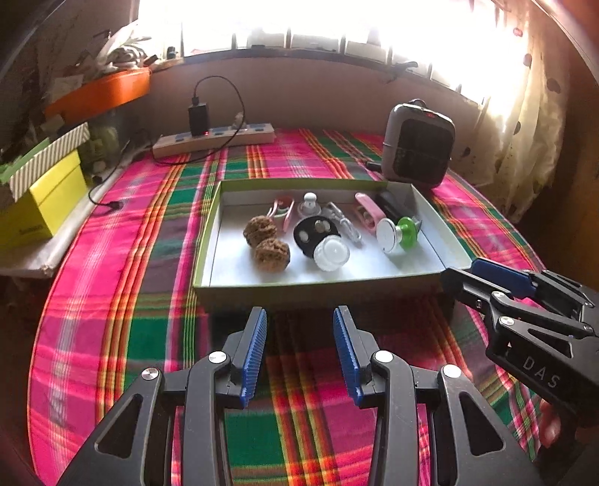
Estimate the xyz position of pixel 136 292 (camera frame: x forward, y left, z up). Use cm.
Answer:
(16.9, 14.7, -3.5)

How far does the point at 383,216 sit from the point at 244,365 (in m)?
0.207

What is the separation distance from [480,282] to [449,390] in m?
0.078

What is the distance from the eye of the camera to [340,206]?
0.886 ft

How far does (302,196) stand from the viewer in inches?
10.36

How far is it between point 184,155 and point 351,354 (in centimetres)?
44.8

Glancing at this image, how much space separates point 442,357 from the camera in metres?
0.148

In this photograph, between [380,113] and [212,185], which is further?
[380,113]

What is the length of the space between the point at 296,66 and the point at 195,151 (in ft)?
1.079

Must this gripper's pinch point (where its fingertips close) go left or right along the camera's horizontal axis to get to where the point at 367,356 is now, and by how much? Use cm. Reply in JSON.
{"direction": "right", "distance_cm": 2.6}

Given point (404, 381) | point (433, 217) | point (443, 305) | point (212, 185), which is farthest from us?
point (212, 185)

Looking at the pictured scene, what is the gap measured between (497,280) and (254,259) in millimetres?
203

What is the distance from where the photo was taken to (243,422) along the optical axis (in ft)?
0.373

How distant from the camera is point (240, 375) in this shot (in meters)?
0.071

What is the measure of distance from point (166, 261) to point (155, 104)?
1.688 ft

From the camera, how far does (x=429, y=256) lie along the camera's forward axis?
22.5 cm

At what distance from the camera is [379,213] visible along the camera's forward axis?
0.761 ft

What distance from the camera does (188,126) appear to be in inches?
19.08

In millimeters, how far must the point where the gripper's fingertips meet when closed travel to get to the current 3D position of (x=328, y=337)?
45

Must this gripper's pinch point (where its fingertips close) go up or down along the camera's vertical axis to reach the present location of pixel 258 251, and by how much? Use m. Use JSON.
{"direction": "up", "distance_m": 0.037}

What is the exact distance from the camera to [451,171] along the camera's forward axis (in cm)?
45.1

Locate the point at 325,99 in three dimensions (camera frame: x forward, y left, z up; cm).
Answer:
(49.8, -6.7, 40.1)

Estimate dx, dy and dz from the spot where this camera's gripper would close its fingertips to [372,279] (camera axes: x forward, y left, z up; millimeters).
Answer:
(24, -51, 17)

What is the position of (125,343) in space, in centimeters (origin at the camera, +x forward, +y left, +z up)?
(13.6, 13.8, -7.1)

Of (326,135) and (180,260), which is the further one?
(326,135)

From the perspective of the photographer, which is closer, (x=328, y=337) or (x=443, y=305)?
(x=328, y=337)

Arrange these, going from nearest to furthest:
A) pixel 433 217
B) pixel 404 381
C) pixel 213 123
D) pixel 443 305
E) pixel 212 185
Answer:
pixel 404 381 → pixel 443 305 → pixel 433 217 → pixel 212 185 → pixel 213 123
